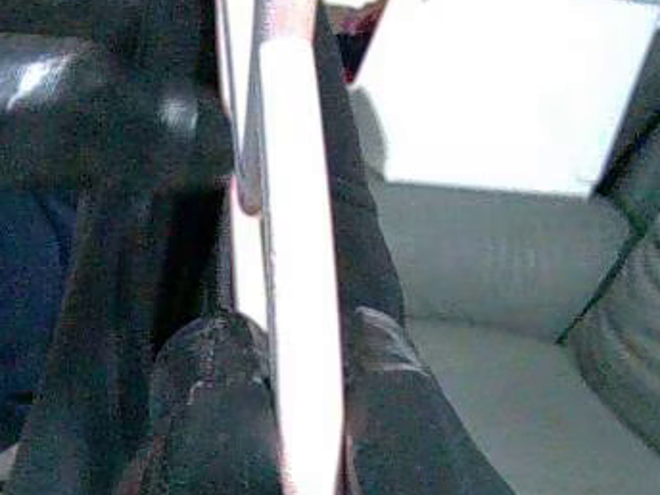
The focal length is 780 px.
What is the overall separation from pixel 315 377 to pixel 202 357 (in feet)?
0.041

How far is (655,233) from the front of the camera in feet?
3.300

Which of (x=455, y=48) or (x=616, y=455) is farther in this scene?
(x=455, y=48)

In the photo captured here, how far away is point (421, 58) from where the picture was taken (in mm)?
1029

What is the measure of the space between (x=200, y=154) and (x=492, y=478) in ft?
0.294

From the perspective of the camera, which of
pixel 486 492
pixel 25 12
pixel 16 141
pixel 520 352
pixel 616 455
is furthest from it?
pixel 520 352

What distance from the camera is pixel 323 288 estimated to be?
7.2 centimetres

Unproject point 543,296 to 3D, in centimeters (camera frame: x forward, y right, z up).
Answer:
(106.0, 28.1, -6.7)

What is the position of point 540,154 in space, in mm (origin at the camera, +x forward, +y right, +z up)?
(1117, 288, 126)

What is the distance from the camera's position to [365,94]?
103.4 centimetres

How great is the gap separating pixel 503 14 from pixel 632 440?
1.798ft

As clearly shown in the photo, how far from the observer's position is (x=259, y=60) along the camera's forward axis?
8.0 centimetres

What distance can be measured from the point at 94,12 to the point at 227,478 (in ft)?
0.447

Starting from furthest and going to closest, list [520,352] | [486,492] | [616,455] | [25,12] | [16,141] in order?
[520,352] > [616,455] > [25,12] > [16,141] > [486,492]

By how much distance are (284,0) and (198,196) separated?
79mm

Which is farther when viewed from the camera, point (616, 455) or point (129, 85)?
point (616, 455)

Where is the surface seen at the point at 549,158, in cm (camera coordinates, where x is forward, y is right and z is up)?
(112.3, 30.2, 12.2)

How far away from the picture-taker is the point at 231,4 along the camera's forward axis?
0.133 meters

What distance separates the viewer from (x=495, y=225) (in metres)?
1.063

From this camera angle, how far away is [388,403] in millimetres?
70

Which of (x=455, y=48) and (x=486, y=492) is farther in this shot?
(x=455, y=48)

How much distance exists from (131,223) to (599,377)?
0.900 meters

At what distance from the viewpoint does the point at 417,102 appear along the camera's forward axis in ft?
3.430
